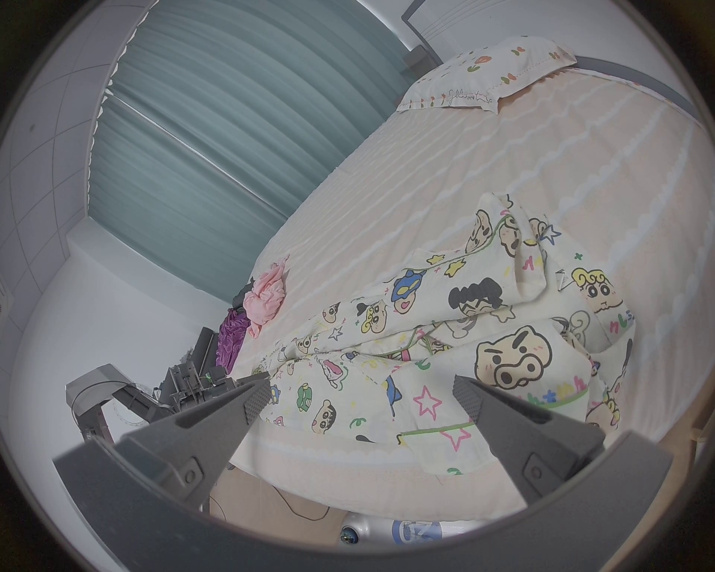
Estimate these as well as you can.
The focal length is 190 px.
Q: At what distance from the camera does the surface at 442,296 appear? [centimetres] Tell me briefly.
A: The range from the camera to the surface at 442,296 is 16.4 cm.
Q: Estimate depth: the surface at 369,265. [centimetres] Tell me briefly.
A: The surface at 369,265 appears at a camera distance of 32.8 cm.
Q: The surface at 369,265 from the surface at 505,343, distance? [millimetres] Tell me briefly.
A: The distance separating the surface at 369,265 and the surface at 505,343 is roughly 249 mm.
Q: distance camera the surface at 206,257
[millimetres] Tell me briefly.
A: The camera sees the surface at 206,257 at a depth of 1827 mm.
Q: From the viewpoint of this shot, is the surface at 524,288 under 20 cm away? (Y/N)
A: Y
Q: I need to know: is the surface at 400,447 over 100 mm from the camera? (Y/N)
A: Y
